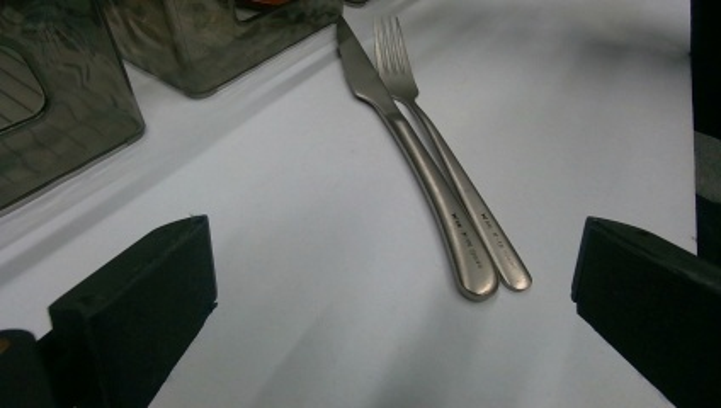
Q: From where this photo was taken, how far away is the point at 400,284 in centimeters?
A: About 14.9 centimeters.
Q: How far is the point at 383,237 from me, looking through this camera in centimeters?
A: About 16.4 centimeters.
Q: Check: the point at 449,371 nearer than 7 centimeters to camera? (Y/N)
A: N.
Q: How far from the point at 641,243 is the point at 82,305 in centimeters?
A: About 9.8 centimeters.
